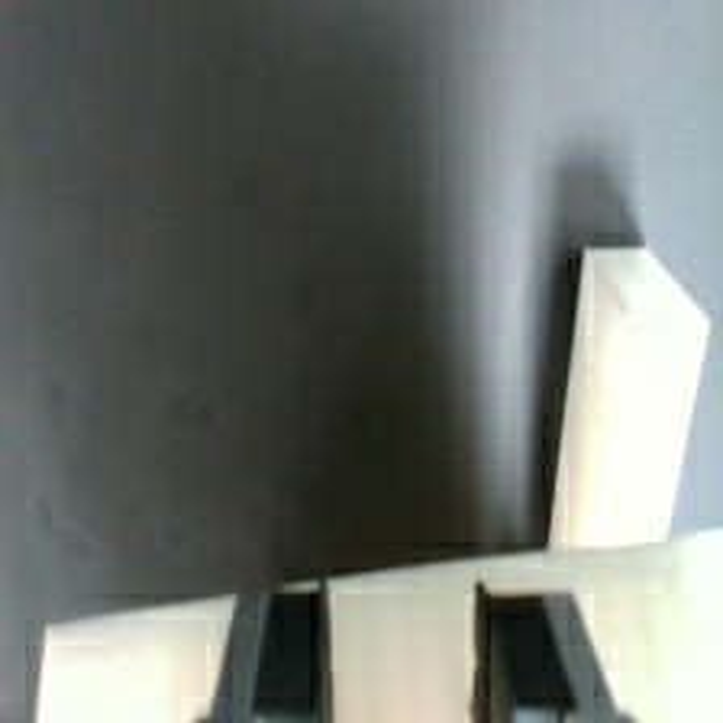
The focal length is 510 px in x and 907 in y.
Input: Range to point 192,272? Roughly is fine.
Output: approx. 155 mm
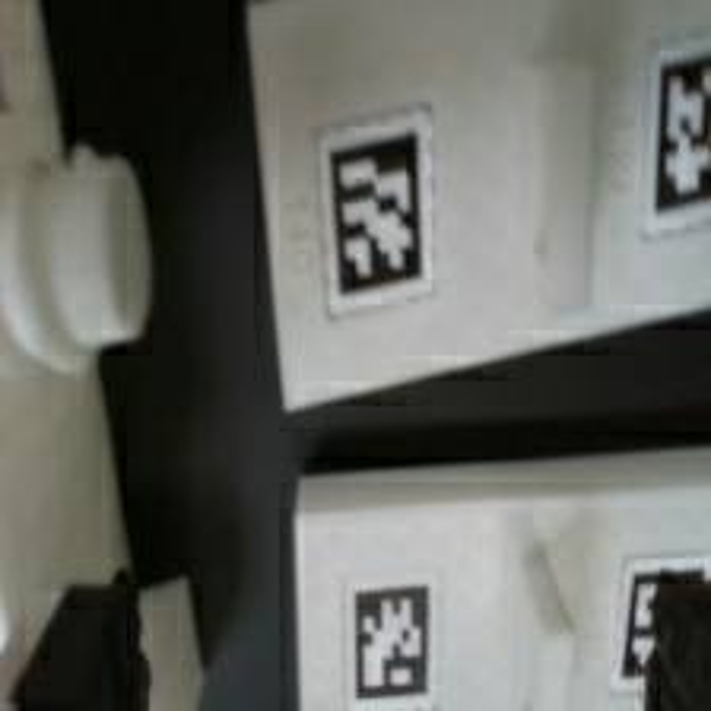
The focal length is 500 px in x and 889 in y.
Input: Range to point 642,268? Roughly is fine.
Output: approx. 118 mm
